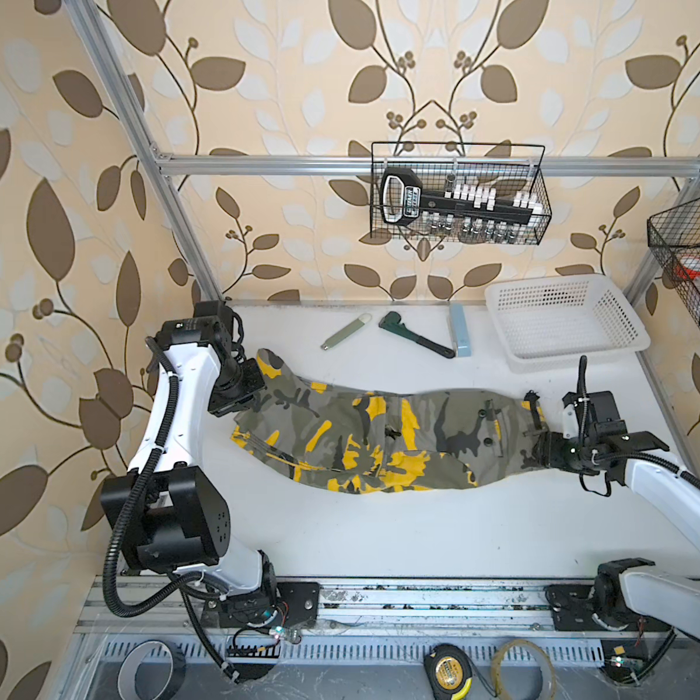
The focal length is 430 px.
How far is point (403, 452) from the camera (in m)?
0.924
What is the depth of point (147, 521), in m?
0.465
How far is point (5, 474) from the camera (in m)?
0.606
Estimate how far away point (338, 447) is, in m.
0.926
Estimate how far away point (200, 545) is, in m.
0.455
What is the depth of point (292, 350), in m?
1.251
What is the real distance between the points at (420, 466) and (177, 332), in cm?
54.4
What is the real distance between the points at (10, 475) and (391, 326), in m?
0.807
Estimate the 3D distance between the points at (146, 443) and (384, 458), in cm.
52.0
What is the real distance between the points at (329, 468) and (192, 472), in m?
0.470
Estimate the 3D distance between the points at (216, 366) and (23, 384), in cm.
31.7
